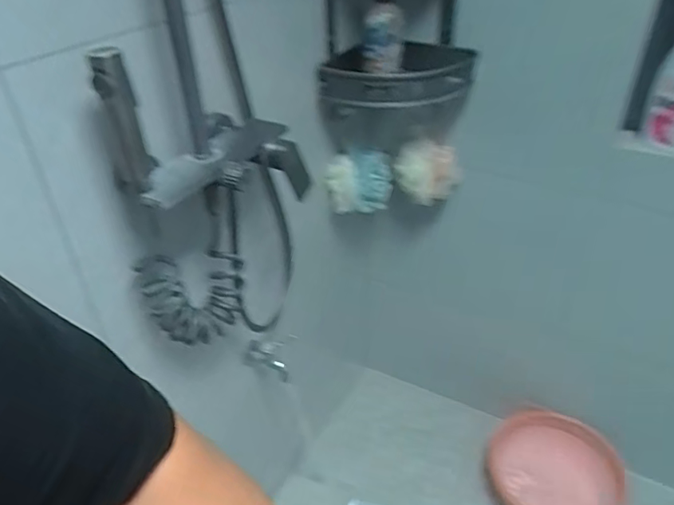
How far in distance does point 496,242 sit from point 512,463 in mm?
593

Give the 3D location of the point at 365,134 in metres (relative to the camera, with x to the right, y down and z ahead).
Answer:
(0.062, -0.257, 1.149)

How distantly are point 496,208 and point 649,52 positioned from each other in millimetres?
424

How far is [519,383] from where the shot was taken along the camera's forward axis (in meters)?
1.579

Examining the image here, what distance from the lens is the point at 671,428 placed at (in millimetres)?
1516

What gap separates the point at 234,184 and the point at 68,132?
202mm

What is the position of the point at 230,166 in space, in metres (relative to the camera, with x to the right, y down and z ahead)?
(-0.139, -0.113, 0.696)

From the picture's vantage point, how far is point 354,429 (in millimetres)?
1528

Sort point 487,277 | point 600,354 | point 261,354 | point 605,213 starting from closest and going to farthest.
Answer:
point 261,354 → point 605,213 → point 487,277 → point 600,354

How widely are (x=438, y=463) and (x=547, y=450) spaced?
0.283 meters

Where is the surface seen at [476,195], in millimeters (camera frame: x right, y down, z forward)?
(321, -131, 1216)

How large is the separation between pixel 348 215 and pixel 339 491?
741mm

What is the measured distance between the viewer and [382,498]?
4.543 feet

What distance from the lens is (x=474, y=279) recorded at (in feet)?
4.452

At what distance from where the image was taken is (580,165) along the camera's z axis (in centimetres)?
114.6

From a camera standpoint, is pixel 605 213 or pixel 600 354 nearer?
pixel 605 213

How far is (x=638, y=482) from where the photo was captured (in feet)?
4.583

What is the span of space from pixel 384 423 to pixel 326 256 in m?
0.543

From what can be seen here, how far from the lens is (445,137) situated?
1.171 meters

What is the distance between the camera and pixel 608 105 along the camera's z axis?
1.055 meters

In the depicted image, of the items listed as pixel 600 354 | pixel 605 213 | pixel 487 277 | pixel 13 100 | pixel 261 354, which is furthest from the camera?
pixel 600 354

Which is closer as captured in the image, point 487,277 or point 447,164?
point 447,164

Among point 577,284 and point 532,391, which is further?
point 532,391
